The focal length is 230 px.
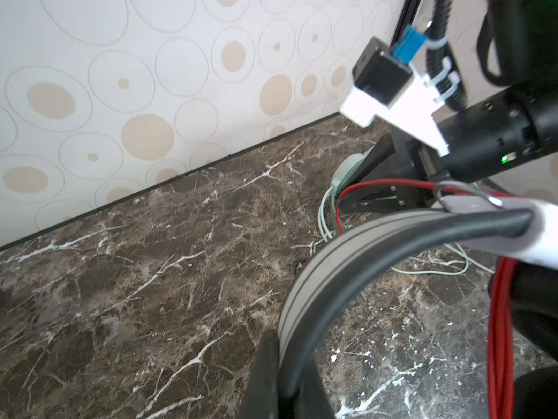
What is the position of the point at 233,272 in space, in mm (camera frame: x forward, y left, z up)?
(451, 87, -112)

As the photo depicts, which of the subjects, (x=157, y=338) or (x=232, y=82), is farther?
(x=232, y=82)

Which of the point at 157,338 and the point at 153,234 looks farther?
the point at 153,234

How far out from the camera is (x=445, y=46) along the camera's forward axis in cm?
15.7

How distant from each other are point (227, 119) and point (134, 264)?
0.374m

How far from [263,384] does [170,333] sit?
1.303 ft

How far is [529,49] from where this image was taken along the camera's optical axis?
139 mm

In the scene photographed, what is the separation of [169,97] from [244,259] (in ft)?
1.150

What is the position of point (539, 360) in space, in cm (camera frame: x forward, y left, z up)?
(37.2, -42.3, -22.8)

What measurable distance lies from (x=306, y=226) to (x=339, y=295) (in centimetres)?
45.1

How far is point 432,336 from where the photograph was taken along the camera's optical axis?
0.392 m

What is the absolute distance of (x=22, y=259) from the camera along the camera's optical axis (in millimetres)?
459

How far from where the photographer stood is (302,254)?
474mm

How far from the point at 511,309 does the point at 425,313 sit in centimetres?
35.5

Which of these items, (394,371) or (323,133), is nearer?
(394,371)

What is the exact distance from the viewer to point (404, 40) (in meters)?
0.147

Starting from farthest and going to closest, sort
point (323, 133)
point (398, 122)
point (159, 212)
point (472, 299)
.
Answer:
point (323, 133), point (159, 212), point (472, 299), point (398, 122)

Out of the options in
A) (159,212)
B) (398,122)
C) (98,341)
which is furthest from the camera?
(159,212)

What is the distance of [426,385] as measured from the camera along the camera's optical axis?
35.4 centimetres

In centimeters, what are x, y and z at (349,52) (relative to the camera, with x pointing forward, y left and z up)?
(67.2, -20.5, 42.3)

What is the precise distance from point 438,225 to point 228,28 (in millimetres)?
550

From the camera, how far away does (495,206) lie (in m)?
0.068

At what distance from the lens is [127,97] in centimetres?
45.4
